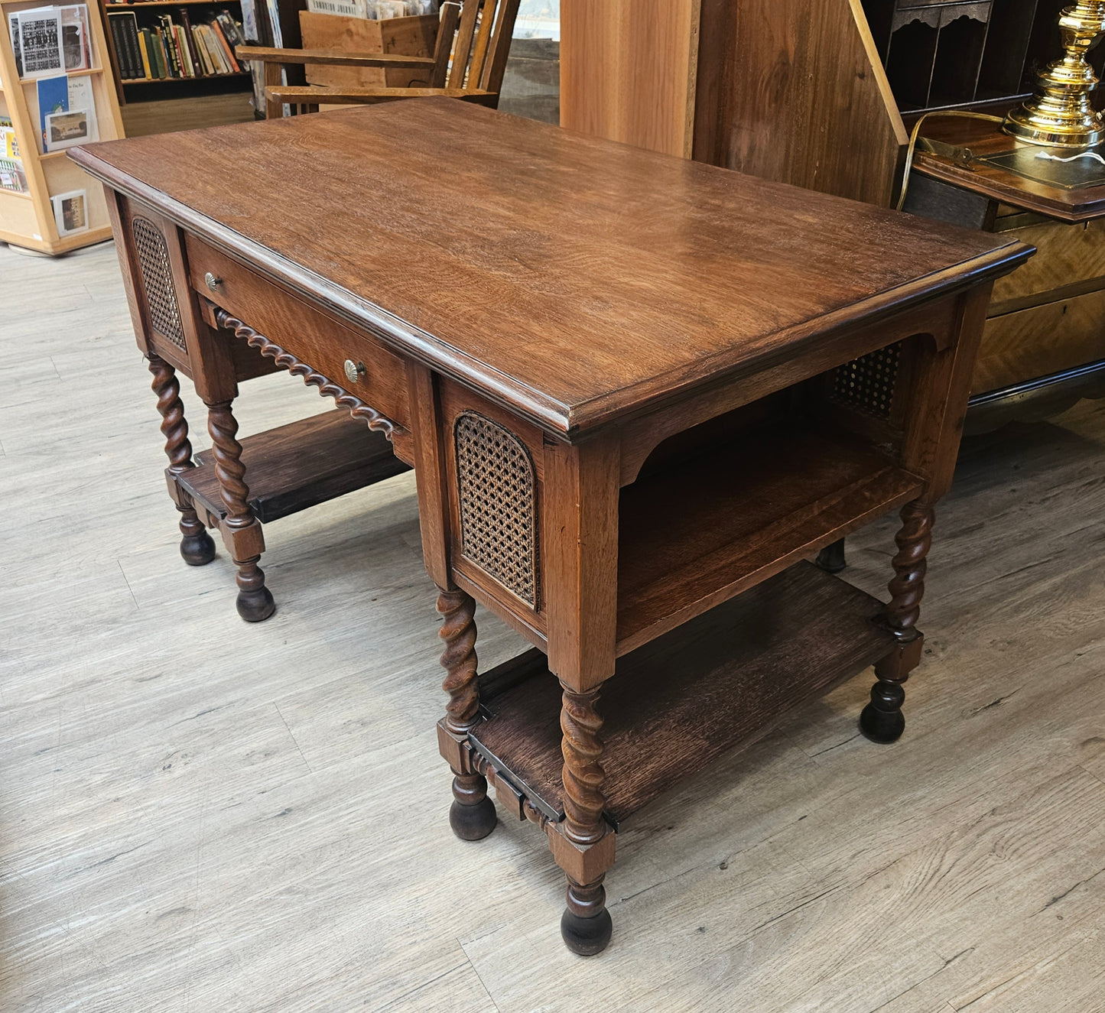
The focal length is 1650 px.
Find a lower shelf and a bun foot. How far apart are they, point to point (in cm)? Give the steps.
Lower shelf: pixel (685, 688), depth ≈ 225.9 cm
Bun foot: pixel (586, 918), depth ≈ 212.8 cm
Difference in the image plane ≈ 31.5 cm
Depth difference = 225.9 - 212.8 = 13.1 cm
Distance = √(difference in the image plane² + depth difference²) = √(31.5² + 13.1²) = 34.1 cm
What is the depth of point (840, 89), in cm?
261.7
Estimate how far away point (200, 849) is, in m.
2.314
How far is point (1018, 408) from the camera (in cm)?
291.7
